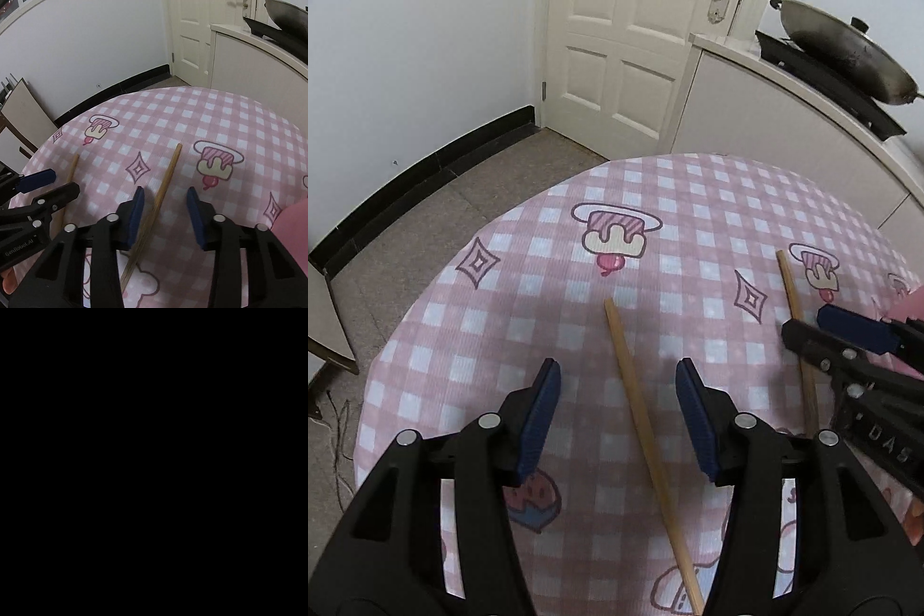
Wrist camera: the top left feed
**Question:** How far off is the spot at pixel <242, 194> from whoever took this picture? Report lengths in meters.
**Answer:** I'd estimate 0.111 meters.

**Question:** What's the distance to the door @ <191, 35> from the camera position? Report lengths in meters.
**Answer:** Somewhere near 0.856 meters.

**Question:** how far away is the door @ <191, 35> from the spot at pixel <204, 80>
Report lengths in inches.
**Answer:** Estimated: 16.3 inches.

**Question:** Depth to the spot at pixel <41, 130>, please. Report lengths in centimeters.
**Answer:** About 87.0 centimeters from the camera.

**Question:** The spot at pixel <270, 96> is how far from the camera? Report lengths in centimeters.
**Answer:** That's 24.1 centimeters.

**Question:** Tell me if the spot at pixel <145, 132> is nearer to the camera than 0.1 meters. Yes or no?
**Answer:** No

